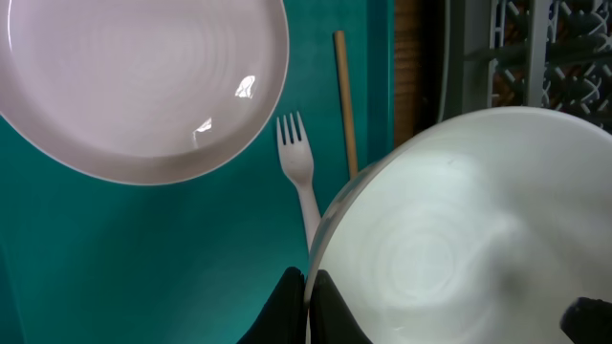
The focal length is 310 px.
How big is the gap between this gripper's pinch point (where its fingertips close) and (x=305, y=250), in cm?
17.1

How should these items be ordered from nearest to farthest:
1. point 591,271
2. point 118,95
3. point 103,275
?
point 591,271 → point 118,95 → point 103,275

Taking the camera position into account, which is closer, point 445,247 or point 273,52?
point 445,247

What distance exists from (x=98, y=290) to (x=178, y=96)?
161 millimetres

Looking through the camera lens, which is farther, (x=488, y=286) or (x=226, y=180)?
(x=226, y=180)

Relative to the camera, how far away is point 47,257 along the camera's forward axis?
0.224 metres

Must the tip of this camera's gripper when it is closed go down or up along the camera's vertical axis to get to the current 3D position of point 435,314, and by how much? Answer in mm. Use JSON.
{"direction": "down", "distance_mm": 25}

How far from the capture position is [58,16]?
0.641 feet

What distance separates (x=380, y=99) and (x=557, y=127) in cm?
16.5

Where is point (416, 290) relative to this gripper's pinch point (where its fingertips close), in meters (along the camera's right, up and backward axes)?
(0.046, -0.014, -0.031)

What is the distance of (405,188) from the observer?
0.115m

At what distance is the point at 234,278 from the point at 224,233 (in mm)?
40

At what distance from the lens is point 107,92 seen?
209mm

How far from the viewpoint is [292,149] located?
239 millimetres

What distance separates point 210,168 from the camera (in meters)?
0.216

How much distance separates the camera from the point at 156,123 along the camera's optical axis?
21.8 cm

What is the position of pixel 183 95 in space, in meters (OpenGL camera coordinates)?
(-0.087, 0.055, -0.219)

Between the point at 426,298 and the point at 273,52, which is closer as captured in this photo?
the point at 426,298

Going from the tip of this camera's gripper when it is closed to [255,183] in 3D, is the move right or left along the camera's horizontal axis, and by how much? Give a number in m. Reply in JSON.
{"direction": "left", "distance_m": 0.039}

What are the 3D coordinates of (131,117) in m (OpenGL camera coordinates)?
(-0.122, 0.039, -0.214)

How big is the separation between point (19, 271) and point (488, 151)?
30.3cm

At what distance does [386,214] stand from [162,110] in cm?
17.7

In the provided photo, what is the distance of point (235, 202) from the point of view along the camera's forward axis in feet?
0.799

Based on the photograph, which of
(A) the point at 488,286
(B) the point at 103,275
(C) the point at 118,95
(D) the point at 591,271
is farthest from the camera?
(B) the point at 103,275

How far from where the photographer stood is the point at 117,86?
21.0 cm

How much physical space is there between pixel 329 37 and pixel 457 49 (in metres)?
0.091

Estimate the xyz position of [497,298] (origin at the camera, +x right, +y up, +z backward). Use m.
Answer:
(0.080, -0.053, -0.129)
